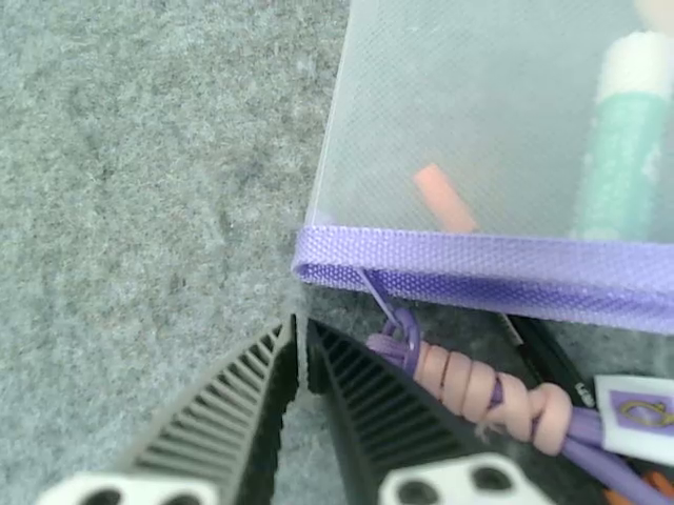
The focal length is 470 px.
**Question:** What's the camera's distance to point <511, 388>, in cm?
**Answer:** 12.5

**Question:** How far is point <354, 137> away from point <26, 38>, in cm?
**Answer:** 14.1

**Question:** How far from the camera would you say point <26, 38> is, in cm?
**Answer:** 19.0

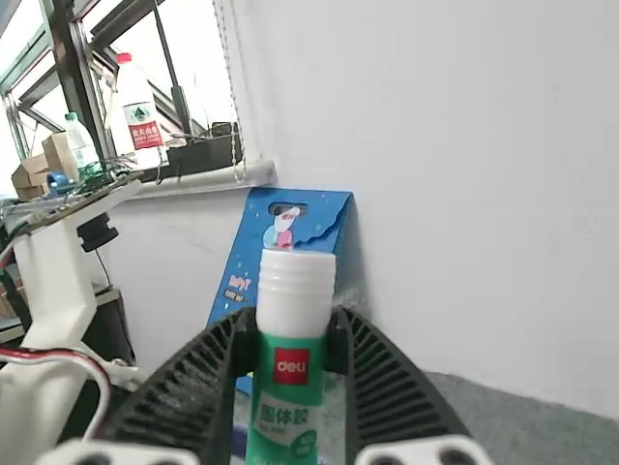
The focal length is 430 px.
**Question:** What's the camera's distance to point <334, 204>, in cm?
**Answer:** 51.0

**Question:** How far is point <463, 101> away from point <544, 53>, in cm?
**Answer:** 7.3

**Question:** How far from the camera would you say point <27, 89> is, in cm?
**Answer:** 154.2

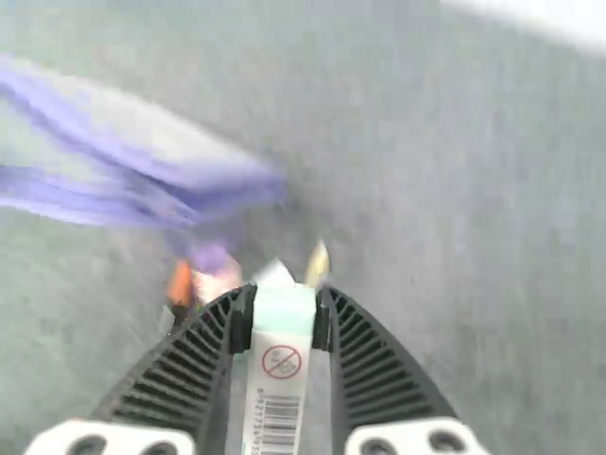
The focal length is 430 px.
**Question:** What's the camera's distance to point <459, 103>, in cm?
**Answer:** 37.2

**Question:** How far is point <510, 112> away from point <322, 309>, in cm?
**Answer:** 32.4

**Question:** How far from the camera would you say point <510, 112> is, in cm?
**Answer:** 36.8

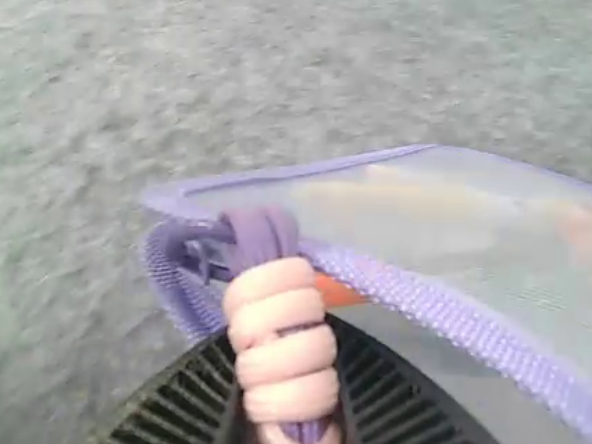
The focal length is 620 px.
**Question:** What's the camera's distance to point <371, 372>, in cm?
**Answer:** 10.6

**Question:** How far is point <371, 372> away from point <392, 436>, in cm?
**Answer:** 1.5

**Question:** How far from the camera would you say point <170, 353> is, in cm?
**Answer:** 26.4

